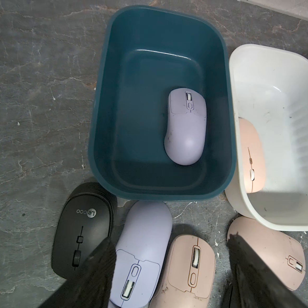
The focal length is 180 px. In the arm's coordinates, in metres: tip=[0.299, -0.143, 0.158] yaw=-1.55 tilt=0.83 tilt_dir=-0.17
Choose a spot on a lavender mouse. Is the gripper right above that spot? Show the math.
Lavender mouse: at (139, 245)
Where the gripper would land: (152, 232)
Error right in the picture ≈ -0.015 m
Error up in the picture ≈ -0.011 m
Picture right, in the arm's axes = (cos(yaw), sin(yaw)) = (cos(-1.55), sin(-1.55)) = (0.021, -1.000)
Picture up, in the arm's axes = (-sin(yaw), cos(yaw)) = (1.000, 0.021)
Move = error right × picture right + error up × picture up = -0.015 × (0.021, -1.000) + (-0.011) × (1.000, 0.021) = (-0.011, 0.015) m
New position = tip + move = (0.299, -0.143) + (-0.011, 0.015) = (0.288, -0.128) m
Length of the move = √((-0.011)² + 0.015²) = 0.019 m
Lined up (within 0.02 m)? 0.019 < 0.02, so yes
